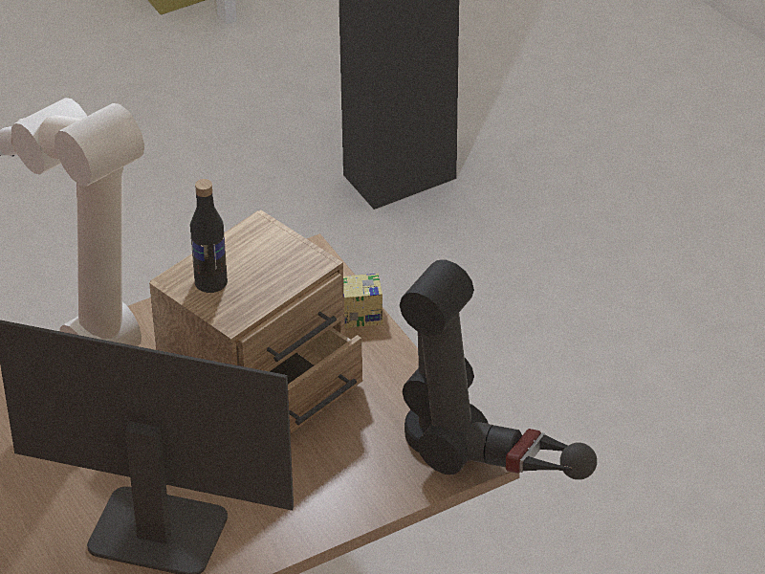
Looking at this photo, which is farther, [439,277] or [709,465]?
[709,465]

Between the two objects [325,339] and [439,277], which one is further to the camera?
[325,339]

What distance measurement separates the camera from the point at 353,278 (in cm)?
462.5

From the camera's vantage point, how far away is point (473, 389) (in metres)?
5.694

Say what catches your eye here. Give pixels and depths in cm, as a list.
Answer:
- monitor [150, 436]: 403.4 cm

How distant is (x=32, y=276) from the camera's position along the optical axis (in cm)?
601.0

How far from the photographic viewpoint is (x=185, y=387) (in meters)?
3.969

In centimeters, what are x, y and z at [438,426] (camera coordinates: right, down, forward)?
(10.1, 25.1, 428.8)

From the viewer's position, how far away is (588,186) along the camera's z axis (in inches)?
246.36

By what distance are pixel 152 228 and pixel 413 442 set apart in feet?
6.354

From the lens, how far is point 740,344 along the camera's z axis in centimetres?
580.2

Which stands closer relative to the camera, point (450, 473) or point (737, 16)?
point (450, 473)

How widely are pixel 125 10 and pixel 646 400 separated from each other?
83.32 inches

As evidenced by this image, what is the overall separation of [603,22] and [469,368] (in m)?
2.674

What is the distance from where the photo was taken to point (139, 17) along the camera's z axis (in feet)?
22.438

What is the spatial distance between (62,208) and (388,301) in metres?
0.929

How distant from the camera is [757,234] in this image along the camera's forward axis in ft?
20.032

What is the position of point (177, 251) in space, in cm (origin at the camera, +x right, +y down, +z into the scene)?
(-52.4, -9.2, 607.9)
